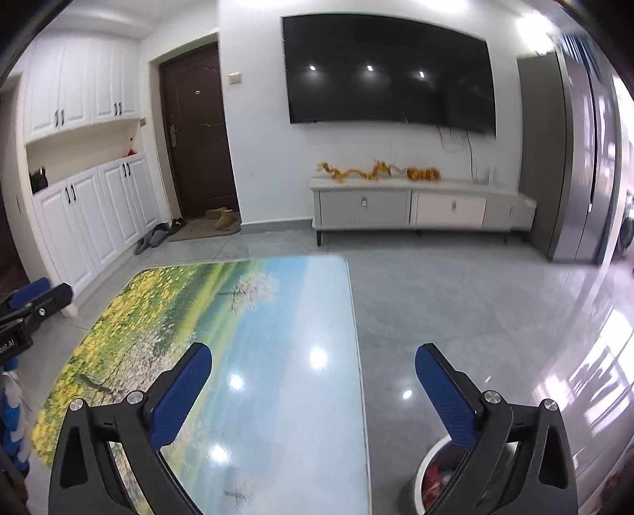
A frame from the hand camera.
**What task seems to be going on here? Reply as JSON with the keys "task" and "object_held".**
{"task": "unclear; the open gripper is near a table and a bin", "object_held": null}

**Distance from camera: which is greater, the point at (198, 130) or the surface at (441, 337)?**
The point at (198, 130)

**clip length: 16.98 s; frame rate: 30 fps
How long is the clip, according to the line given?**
16.98 s

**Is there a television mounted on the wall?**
Yes, it is.

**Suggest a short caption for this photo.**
Gripper jaws in a bright living room

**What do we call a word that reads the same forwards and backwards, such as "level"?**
A word like that is called a palindrome.

